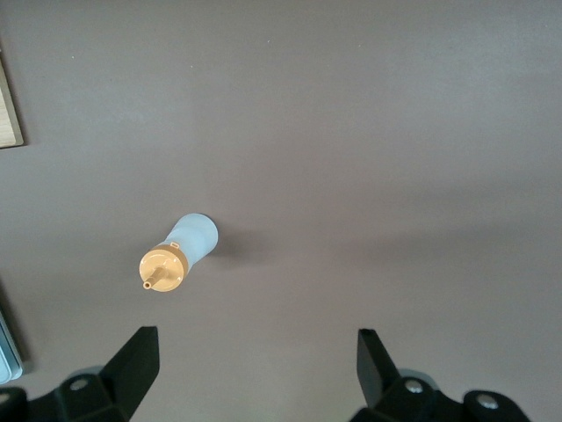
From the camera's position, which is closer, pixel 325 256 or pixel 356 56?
pixel 356 56

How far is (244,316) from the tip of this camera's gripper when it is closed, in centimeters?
44.0

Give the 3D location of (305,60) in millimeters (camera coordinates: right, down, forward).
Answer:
(32, -222, 494)

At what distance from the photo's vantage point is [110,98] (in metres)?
0.509

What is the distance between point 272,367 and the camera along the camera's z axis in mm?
604

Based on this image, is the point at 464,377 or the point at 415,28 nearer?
the point at 415,28

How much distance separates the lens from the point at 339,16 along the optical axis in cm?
48.0

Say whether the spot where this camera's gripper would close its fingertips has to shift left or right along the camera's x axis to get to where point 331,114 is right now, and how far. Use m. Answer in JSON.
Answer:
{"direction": "right", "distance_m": 0.083}

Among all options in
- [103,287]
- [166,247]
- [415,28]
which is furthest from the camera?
[103,287]

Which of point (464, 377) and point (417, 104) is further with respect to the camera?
point (464, 377)

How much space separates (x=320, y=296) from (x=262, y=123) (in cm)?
29.8

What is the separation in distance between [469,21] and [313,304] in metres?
0.488

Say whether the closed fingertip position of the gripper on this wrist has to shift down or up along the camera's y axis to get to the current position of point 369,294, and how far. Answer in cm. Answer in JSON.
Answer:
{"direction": "down", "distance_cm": 7.9}

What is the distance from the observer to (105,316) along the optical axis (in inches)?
23.16

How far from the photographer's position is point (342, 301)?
57.4 centimetres

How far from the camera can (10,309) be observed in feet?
1.930

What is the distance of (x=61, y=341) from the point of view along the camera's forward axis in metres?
0.600

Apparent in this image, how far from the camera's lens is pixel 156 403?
2.052 feet

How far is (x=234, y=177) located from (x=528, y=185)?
0.459 meters

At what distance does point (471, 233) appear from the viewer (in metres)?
0.545

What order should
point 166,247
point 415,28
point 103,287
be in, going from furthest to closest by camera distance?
point 103,287, point 415,28, point 166,247

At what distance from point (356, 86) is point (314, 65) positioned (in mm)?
68

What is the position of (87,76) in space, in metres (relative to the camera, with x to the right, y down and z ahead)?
(-0.293, -0.204, 0.503)

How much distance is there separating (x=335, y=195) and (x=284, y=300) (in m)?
0.196

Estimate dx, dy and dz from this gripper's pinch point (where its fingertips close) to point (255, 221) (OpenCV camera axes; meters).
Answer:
(-0.033, -0.046, 0.383)

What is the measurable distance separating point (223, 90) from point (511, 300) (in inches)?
22.87

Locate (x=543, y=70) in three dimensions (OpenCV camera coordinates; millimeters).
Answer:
(379, -207, 491)
